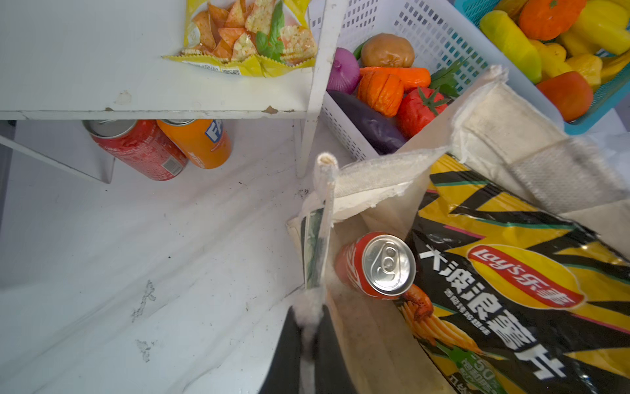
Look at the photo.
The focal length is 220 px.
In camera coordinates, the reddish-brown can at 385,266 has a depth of 22.1cm.
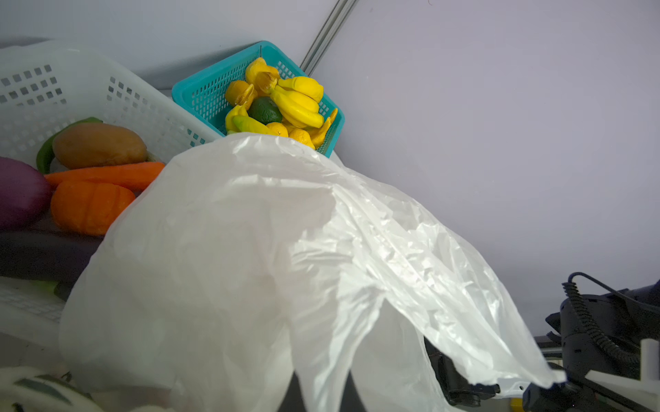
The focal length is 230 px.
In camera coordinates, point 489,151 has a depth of 55.4cm.
